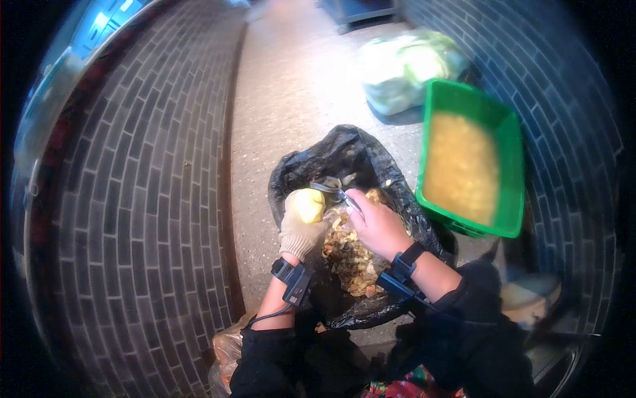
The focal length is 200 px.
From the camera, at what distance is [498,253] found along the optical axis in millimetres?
648

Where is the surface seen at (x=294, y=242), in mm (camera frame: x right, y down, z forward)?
(-49, 77, 375)

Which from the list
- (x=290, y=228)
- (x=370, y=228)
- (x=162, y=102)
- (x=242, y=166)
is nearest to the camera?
(x=370, y=228)

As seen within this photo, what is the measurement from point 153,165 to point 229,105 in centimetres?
83.4

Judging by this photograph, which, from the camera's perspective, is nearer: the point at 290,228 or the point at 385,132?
the point at 290,228

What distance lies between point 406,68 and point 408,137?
0.333 meters

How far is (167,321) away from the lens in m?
0.483

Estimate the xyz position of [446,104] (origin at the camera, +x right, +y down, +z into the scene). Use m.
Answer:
(0.520, -0.403, 0.655)

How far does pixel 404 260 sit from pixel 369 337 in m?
0.671

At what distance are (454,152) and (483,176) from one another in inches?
6.25

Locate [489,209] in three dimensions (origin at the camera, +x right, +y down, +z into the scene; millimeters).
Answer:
(643, 30, 578)

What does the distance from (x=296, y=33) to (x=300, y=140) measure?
1192mm

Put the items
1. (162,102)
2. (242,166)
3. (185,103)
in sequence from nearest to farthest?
(162,102) < (185,103) < (242,166)

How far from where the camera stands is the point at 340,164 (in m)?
0.642

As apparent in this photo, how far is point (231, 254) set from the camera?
0.968 metres

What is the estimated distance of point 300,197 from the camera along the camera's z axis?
0.403 m

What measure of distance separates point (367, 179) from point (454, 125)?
18.02 inches

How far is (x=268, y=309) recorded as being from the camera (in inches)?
12.31

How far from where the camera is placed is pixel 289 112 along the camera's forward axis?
3.691ft

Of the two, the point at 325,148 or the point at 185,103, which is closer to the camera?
the point at 325,148

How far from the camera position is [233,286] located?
898mm

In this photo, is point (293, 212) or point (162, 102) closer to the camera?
point (293, 212)

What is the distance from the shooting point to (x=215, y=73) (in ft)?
3.652
